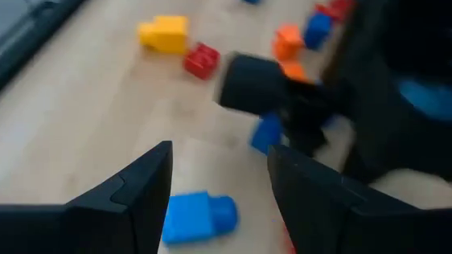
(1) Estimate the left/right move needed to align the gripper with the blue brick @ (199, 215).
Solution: I'd say 0.9 centimetres left.
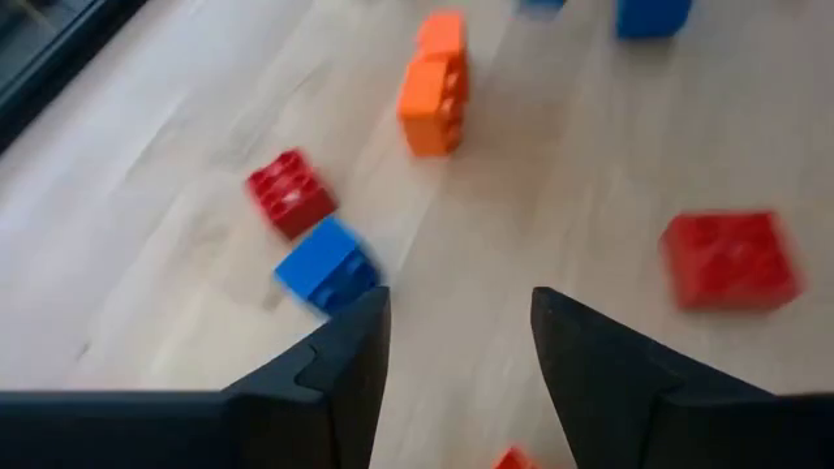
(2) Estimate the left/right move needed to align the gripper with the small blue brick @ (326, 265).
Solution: I'd say 4.5 centimetres left.
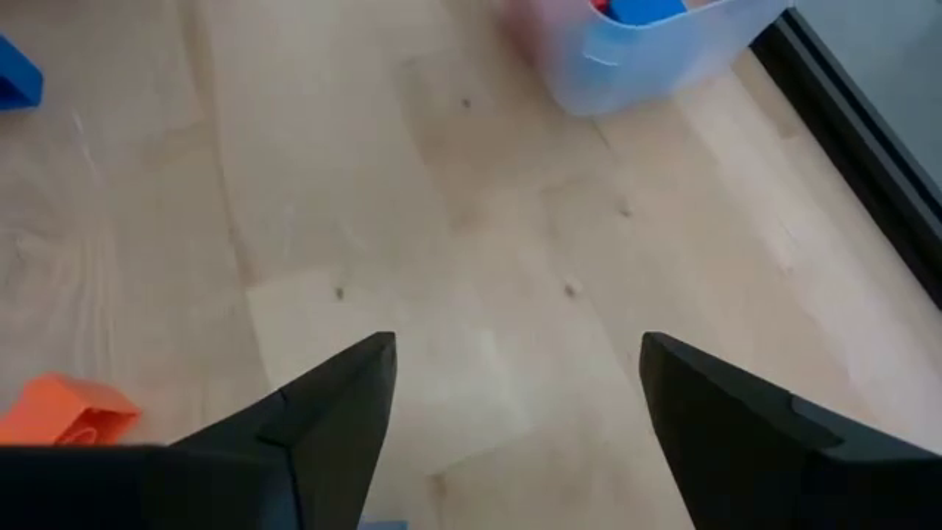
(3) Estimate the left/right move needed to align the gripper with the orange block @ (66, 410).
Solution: I'd say 14.2 centimetres left.
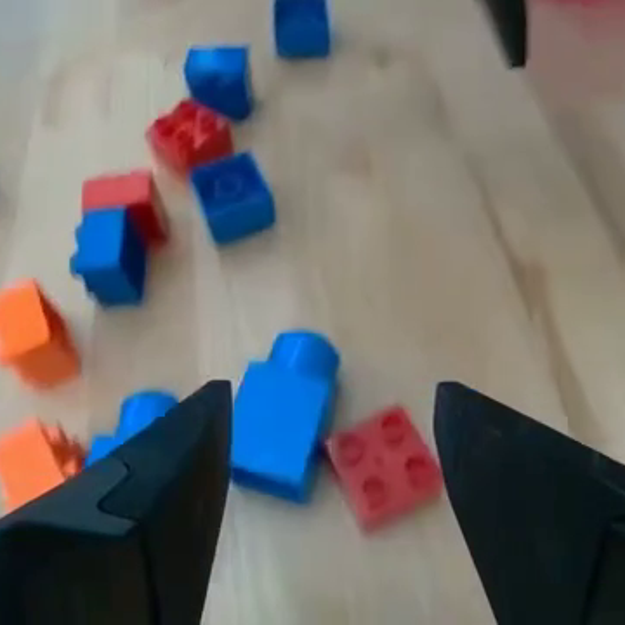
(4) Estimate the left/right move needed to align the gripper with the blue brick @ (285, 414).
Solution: I'd say 0.9 centimetres left.
